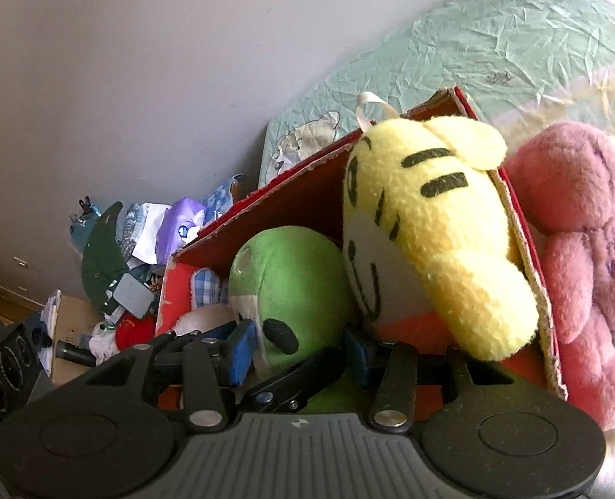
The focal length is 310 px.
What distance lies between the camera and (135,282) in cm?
54.4

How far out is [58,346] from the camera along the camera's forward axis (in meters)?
0.723

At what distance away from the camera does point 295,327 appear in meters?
0.150

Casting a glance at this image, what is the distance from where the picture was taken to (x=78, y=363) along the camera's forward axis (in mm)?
762

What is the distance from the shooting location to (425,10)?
384mm

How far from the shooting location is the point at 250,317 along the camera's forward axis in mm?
152

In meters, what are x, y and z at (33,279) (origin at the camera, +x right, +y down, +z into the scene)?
(-1.596, 0.174, 1.301)

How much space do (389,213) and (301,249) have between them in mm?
64

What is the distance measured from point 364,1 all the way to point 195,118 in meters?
0.406

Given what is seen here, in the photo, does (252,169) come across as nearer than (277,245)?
No

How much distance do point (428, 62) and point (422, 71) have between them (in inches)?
0.78

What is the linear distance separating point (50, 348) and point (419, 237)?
48.16 inches

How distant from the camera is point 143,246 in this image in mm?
596

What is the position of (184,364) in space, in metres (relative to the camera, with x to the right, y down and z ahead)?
(-0.034, 0.032, 0.077)

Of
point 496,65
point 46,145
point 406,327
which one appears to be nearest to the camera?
point 406,327

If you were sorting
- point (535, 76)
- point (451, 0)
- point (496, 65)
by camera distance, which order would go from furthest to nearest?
point (451, 0)
point (496, 65)
point (535, 76)

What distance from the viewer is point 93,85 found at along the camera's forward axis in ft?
1.541

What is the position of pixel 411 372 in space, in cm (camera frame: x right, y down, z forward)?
(2.7, 3.2, 7.4)

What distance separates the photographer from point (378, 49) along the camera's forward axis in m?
0.438

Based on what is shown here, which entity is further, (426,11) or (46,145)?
(46,145)

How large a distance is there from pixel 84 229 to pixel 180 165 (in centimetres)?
43.5

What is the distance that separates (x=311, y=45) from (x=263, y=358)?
20.30 inches
